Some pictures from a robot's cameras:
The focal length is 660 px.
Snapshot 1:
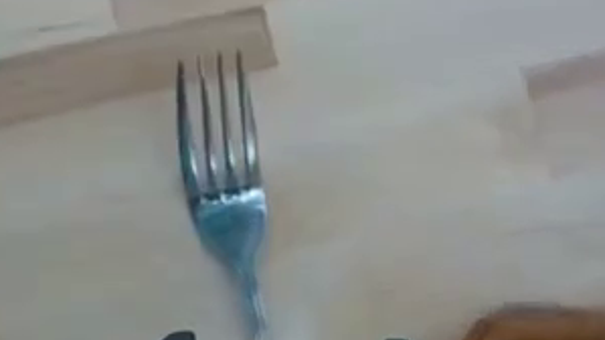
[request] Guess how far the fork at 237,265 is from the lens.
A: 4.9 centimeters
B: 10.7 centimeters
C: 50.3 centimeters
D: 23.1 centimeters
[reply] D
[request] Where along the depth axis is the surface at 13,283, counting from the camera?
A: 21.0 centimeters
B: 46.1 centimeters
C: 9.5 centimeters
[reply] A
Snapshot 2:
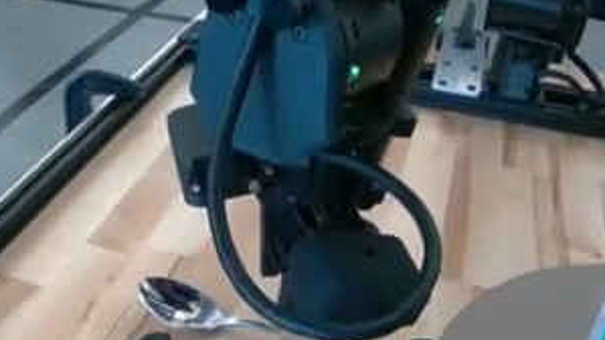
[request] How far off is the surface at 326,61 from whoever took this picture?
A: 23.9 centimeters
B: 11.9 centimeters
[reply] A
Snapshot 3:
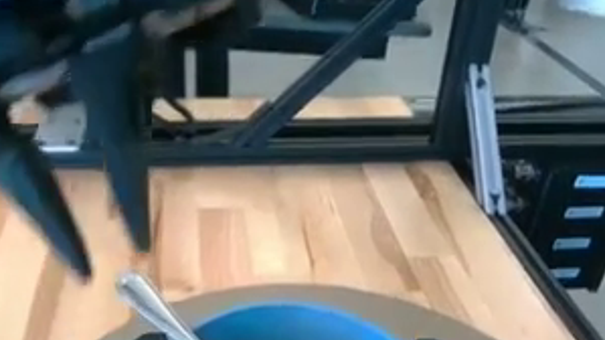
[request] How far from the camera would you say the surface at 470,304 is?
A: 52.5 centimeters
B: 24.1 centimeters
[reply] A
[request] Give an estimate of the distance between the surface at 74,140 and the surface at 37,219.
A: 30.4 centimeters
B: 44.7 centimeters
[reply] B
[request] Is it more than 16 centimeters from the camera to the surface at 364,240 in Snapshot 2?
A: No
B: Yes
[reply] B
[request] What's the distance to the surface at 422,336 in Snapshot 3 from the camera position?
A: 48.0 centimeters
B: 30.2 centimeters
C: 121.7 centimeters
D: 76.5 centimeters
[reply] A
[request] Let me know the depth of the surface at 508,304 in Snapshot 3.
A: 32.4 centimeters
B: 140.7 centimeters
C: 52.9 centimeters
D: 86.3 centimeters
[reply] C
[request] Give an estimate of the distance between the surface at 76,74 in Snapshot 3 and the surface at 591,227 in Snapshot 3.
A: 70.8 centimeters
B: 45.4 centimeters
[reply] A
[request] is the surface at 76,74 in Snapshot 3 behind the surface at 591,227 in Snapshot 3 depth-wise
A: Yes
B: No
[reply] B
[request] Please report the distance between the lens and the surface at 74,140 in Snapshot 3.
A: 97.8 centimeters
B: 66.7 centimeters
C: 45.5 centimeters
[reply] B
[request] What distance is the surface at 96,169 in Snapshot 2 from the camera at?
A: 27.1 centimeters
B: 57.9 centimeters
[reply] B
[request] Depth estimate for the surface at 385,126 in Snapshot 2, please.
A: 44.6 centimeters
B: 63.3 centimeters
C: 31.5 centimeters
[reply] C
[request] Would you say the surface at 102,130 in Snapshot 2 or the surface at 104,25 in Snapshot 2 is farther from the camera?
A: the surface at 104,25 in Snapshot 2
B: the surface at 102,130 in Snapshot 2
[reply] A
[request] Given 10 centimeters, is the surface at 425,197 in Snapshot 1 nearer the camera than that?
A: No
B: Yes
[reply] A
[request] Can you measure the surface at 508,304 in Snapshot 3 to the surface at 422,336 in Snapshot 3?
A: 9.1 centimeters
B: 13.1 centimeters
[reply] A
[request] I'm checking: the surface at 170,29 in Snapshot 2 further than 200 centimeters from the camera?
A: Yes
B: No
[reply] A
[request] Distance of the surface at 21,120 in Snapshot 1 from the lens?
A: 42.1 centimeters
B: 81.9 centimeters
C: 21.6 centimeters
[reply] C
